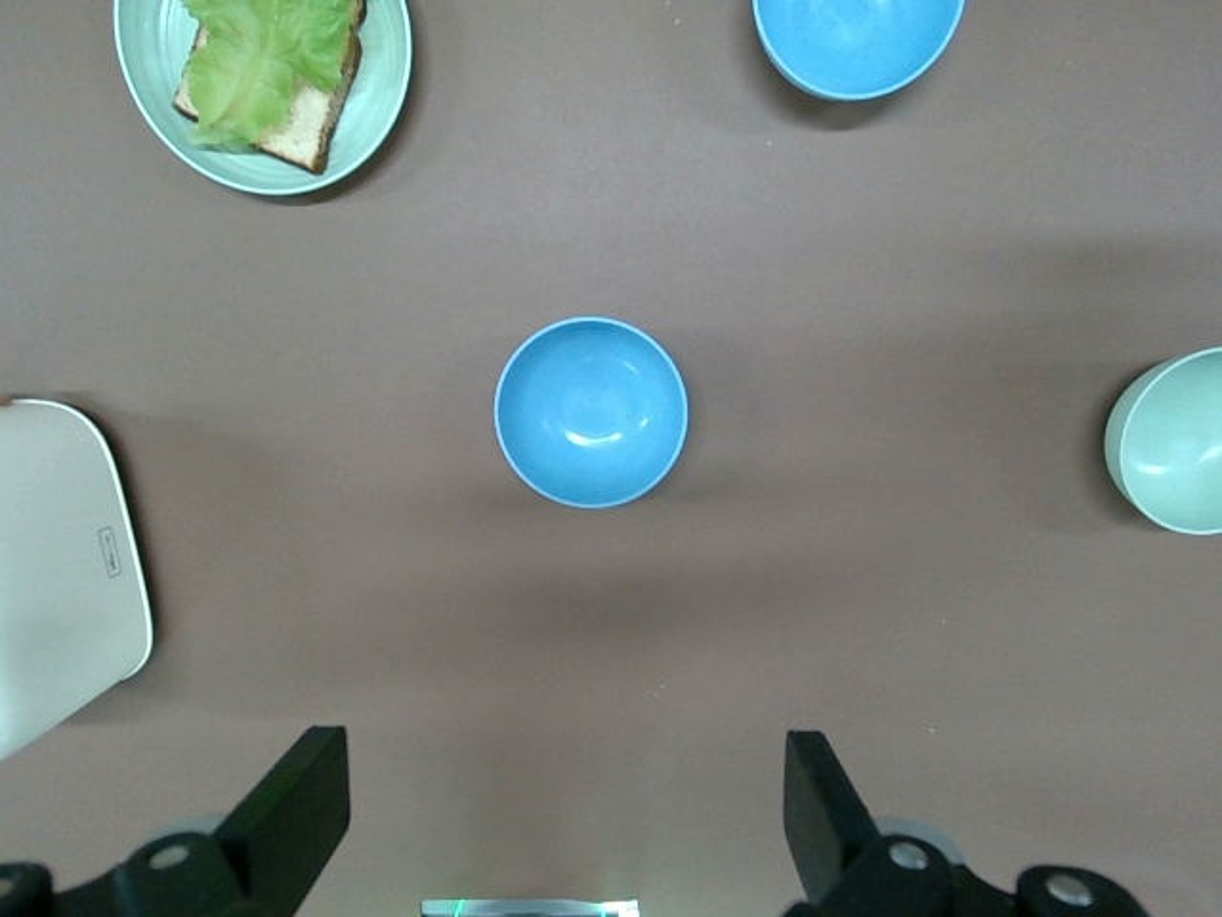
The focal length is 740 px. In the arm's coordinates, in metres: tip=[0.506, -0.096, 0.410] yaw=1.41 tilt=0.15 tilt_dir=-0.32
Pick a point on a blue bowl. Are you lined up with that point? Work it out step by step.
Blue bowl: at (592, 396)
Spot straight below the gripper: (615, 426)
Gap right in the image ≈ -0.016 m
Gap up in the image ≈ 0.023 m
Image right, in the arm's axes = (cos(yaw), sin(yaw)) = (cos(1.41), sin(1.41)) = (0.160, 0.987)
Image up, in the arm's axes = (-sin(yaw), cos(yaw)) = (-0.987, 0.160)
Move = gap right × image right + gap up × image up = -0.016 × (0.160, 0.987) + 0.023 × (-0.987, 0.160) = (-0.025, -0.012) m
New position = tip + move = (0.506, -0.096) + (-0.025, -0.012) = (0.481, -0.108) m
Distance to move = √((-0.025)² + (-0.012)²) = 0.028 m
Lined up (within 0.02 m)? 0.028 ≥ 0.02, so no
